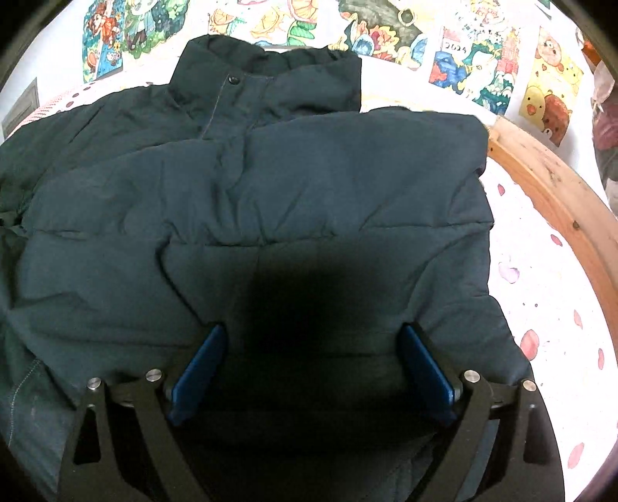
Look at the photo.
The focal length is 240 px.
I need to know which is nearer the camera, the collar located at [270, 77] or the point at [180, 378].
The point at [180, 378] sits closer.
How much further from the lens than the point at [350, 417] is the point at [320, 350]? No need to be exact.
That's about 22 mm.
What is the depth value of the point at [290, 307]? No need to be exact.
It's about 108 mm away.
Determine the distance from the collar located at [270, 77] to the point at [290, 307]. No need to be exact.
Around 262 mm.
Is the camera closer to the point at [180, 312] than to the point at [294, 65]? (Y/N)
Y
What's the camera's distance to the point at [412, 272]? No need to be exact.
About 113 mm from the camera.
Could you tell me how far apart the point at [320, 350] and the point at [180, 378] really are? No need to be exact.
I get 59 mm.
